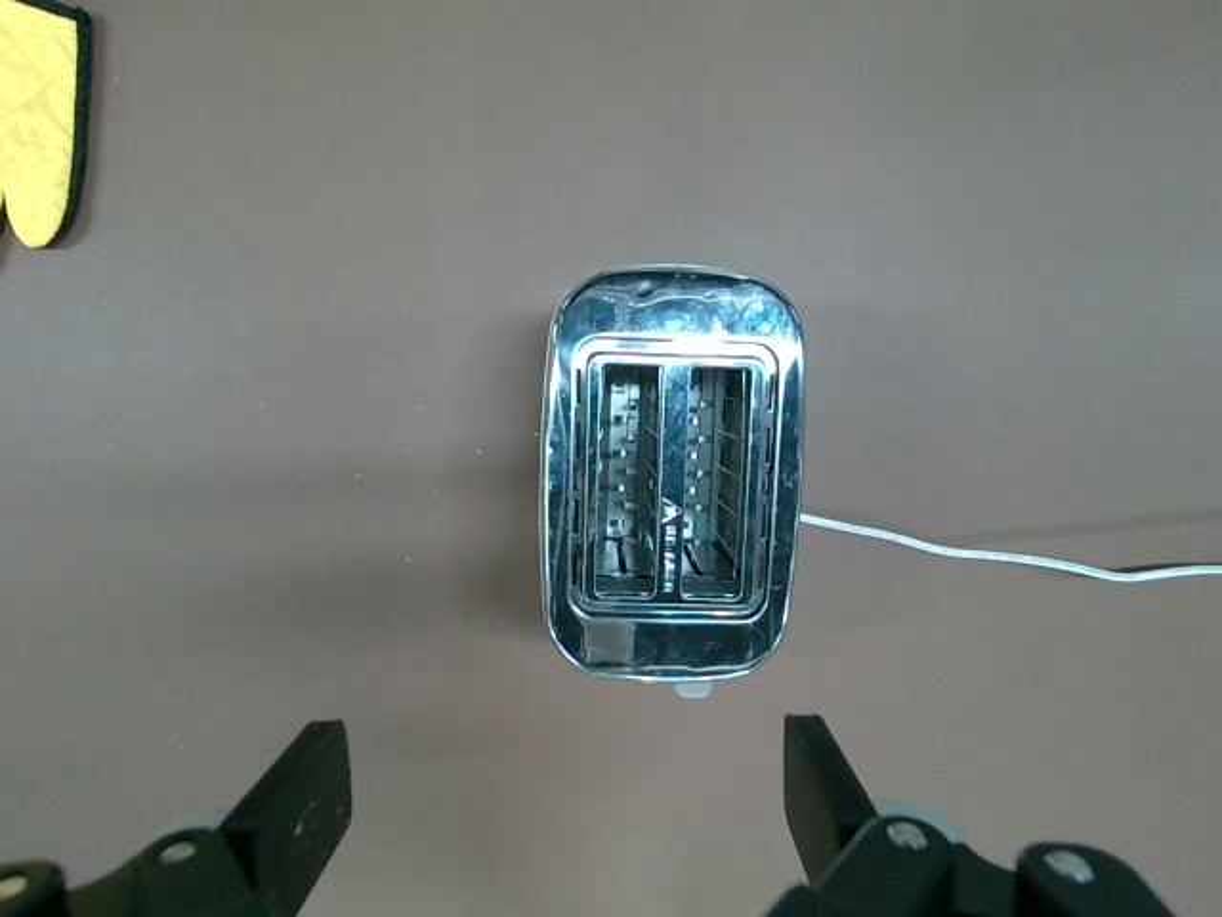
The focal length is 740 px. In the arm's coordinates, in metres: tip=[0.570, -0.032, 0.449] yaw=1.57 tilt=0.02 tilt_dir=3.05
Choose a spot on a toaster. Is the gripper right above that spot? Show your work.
Toaster: pixel (673, 476)
Spot straight below the gripper: (592, 516)
Offset right in the picture ≈ 0.048 m
Offset up in the picture ≈ 0.023 m
Picture right, in the arm's axes = (cos(yaw), sin(yaw)) = (cos(1.57), sin(1.57)) = (0.001, 1.000)
Picture up, in the arm's axes = (-sin(yaw), cos(yaw)) = (-1.000, 0.001)
Move = offset right * picture right + offset up * picture up = 0.048 * (0.001, 1.000) + 0.023 * (-1.000, 0.001) = (-0.023, 0.048) m
New position = tip + move = (0.570, -0.032) + (-0.023, 0.048) = (0.547, 0.016) m
Length of the move = sqrt((-0.023)^2 + 0.048^2) = 0.053 m
Lined up (within 0.02 m)? 0.053 >= 0.02, so no
